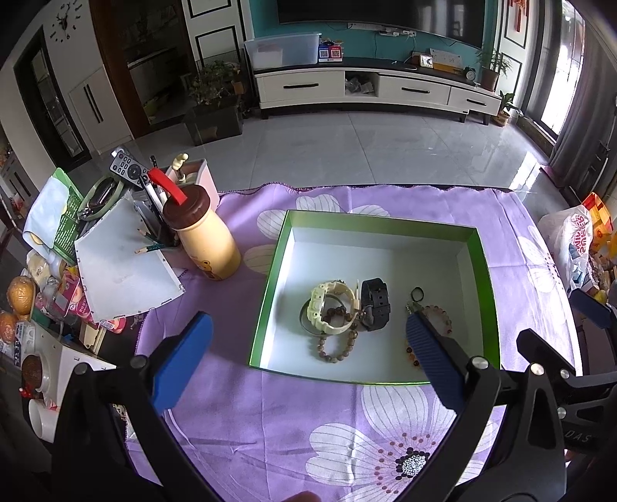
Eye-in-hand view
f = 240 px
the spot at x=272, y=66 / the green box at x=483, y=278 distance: 1660 millimeters
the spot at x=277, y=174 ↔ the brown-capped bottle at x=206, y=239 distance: 984 millimeters
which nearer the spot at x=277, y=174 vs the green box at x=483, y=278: The green box at x=483, y=278
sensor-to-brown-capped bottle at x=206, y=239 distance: 281 millimeters
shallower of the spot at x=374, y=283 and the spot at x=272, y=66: The spot at x=374, y=283
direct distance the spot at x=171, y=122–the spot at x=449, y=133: 2504 millimeters
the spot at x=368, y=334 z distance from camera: 284 millimeters
